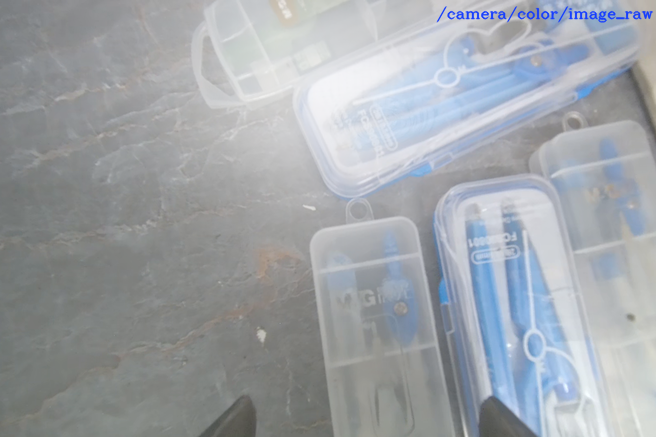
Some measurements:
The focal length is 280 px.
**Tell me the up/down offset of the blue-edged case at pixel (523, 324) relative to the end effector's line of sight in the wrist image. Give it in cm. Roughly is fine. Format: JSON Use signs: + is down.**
{"down_cm": -2}

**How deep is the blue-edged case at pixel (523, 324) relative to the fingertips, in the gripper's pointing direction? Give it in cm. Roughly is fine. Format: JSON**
{"estimate_cm": 2}

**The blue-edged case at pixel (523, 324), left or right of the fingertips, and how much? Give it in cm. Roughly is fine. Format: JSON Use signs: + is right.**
{"right_cm": 6}

